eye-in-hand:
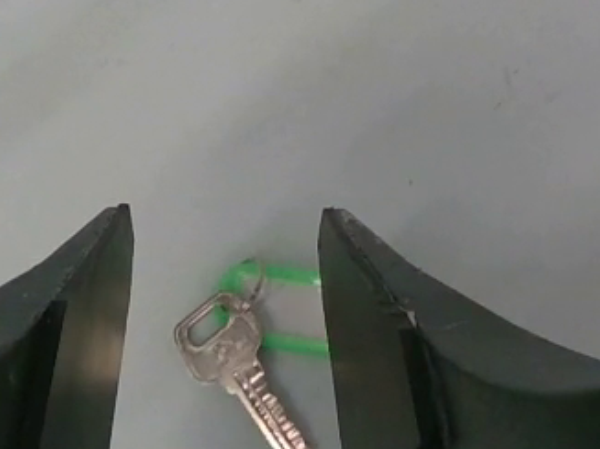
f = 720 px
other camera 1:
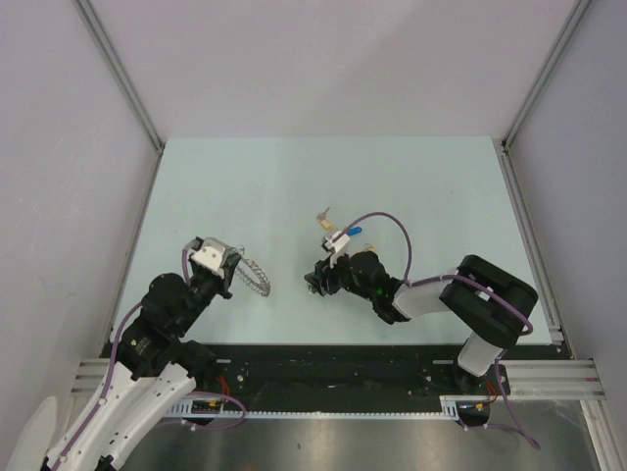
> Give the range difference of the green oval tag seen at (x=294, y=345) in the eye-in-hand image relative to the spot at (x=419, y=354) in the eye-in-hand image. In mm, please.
122
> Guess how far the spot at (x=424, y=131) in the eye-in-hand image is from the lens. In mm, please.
214
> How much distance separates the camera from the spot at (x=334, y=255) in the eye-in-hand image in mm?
133
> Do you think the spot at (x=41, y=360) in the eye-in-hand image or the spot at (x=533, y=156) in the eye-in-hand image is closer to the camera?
spot at (x=41, y=360) in the eye-in-hand image
